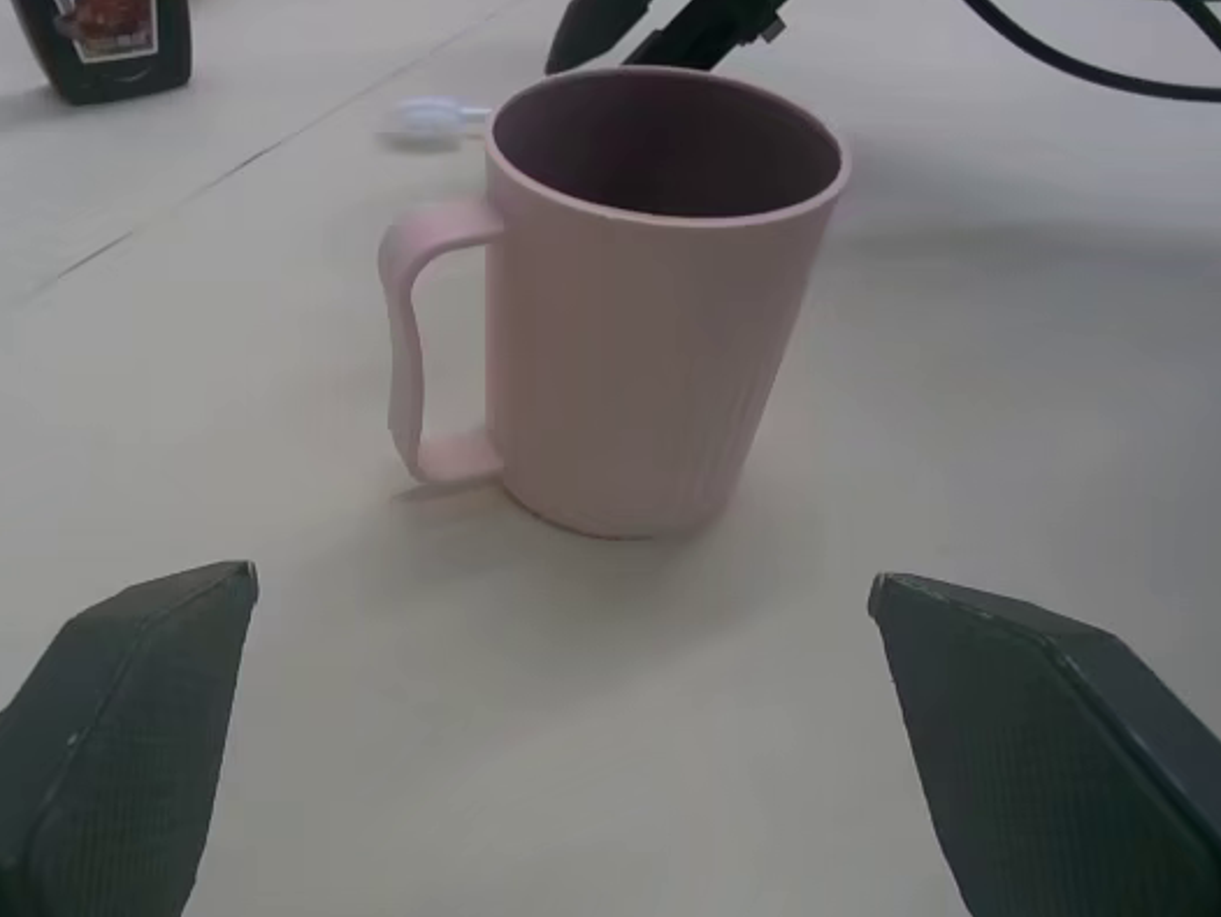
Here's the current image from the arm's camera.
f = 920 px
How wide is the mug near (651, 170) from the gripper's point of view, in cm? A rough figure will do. 9 cm
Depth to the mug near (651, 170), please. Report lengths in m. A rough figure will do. 0.23 m
